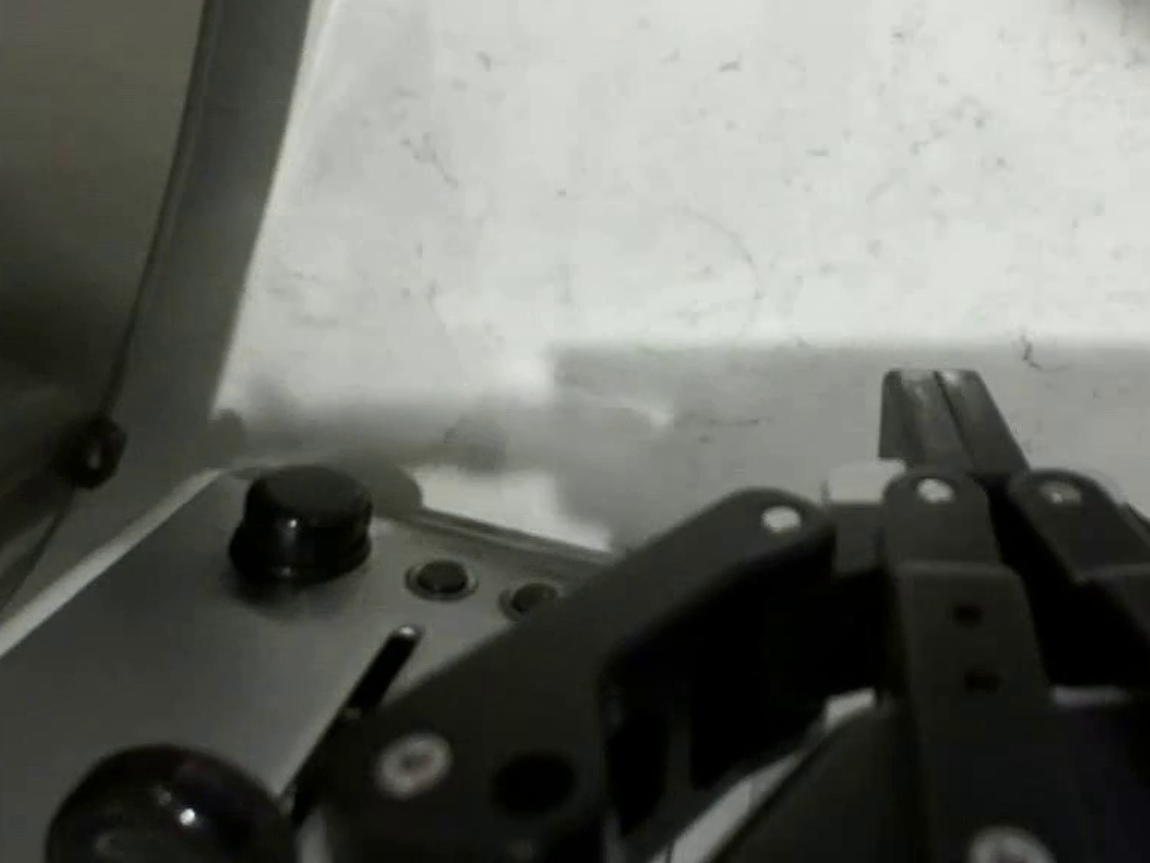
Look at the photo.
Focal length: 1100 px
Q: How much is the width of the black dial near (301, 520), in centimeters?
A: 2.9
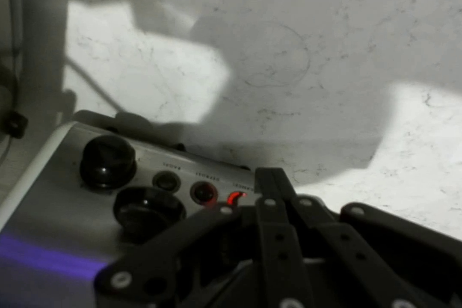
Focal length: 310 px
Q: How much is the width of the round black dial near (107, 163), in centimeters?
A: 2.9
